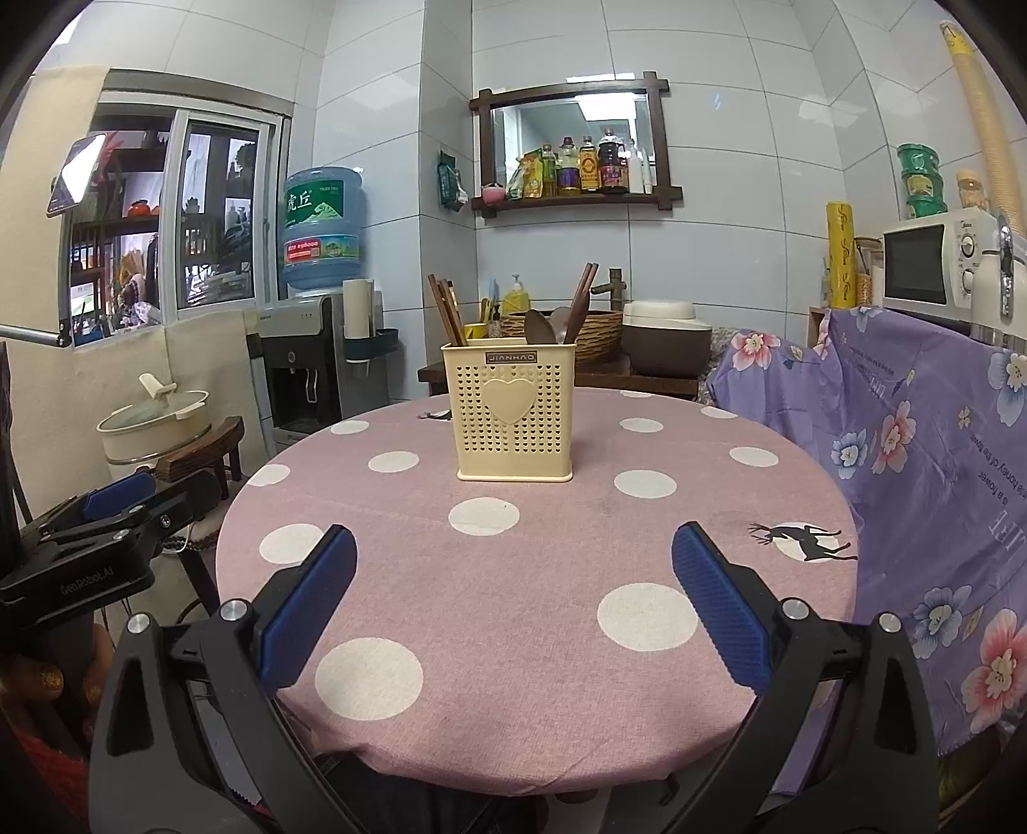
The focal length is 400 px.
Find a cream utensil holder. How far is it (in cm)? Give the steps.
Pixel: (511, 389)
Edges: (451, 409), (571, 409)
Apparent size = 571 − 451 = 120 px
Real size ≈ 13.0 cm
Depth = focal length × real size ÷ apparent size = 400 × 13.0 ÷ 120 = 43.3 cm
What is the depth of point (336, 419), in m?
1.070
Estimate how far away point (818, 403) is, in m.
0.772
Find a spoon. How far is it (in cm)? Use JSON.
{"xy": [536, 325], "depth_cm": 44.0}
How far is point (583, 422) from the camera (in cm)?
63.7
